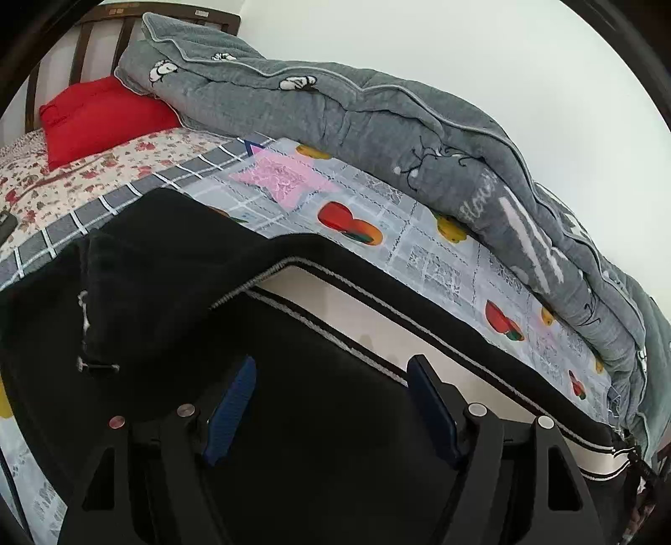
For the spot at (516, 345) and the spot at (516, 402), which is farther from the camera?
Answer: the spot at (516, 345)
Which of the two, the spot at (542, 256) or the spot at (446, 421), is further from the camera?
Answer: the spot at (542, 256)
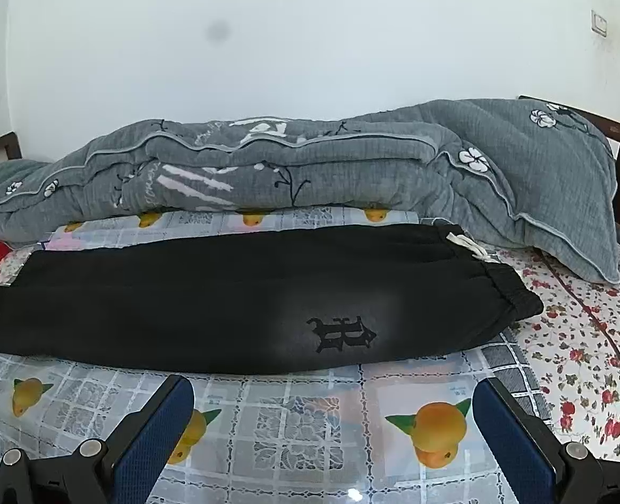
For the spot at (320, 215) and the spot at (292, 346), which is farther from the camera?
Answer: the spot at (320, 215)
Which of the two, the spot at (320, 128) or the spot at (364, 320), is further from the camera?
Answer: the spot at (320, 128)
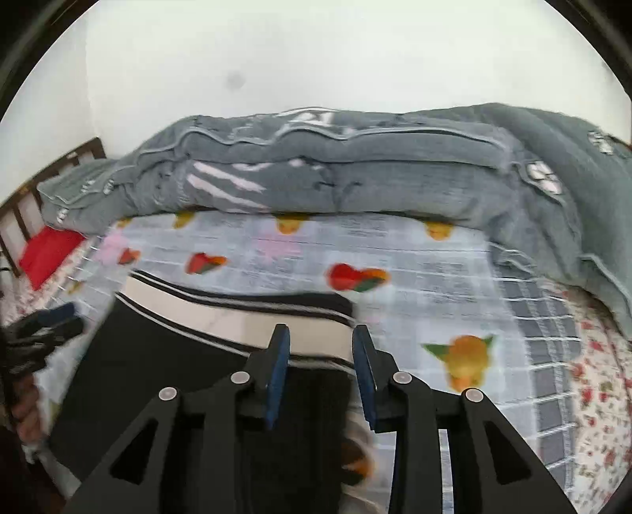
For the spot at (213, 207) and the spot at (407, 403), which is farther from the camera?
Answer: the spot at (213, 207)
